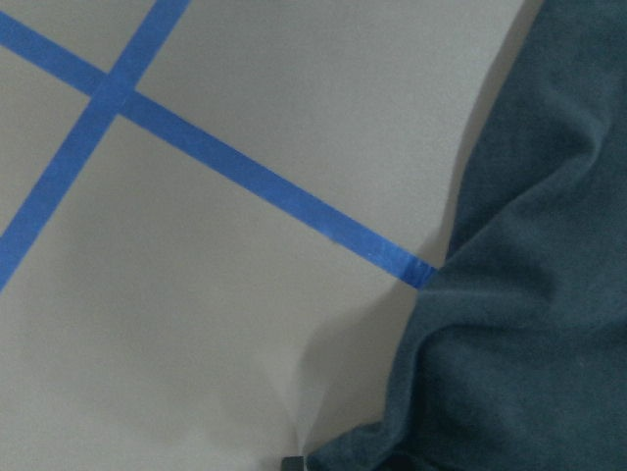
pixel (564, 324) z-depth = 16 centimeters
pixel (225, 235) to pixel (244, 252) dist = 1 centimeter
dist pixel (383, 244) to pixel (575, 287) = 7 centimeters
pixel (383, 244) z-depth = 16 centimeters
depth to pixel (225, 235) = 16 centimeters
pixel (46, 148) distance to camera = 16 centimeters
pixel (309, 26) ↔ pixel (564, 324) distance = 14 centimeters
